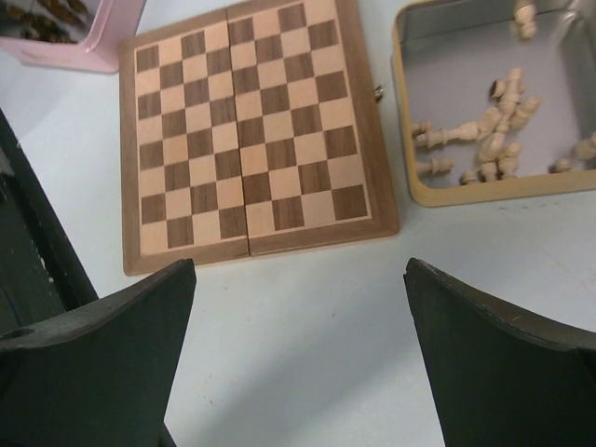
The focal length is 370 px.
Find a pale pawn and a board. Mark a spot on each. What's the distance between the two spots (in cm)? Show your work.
Pale pawn: pixel (438, 167), depth ≈ 33.4 cm
Board: pixel (253, 157), depth ≈ 36.8 cm
Gap in the image plane ≈ 17.4 cm
Depth gap = 36.8 - 33.4 = 3.4 cm
Straight-line distance = sqrt(gap in the image plane^2 + depth gap^2) = sqrt(17.4^2 + 3.4^2) = 17.7 cm
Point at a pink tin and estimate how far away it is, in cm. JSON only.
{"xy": [115, 25], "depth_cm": 43.0}
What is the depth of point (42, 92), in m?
0.48
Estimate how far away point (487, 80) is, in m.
0.35
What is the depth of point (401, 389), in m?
0.32
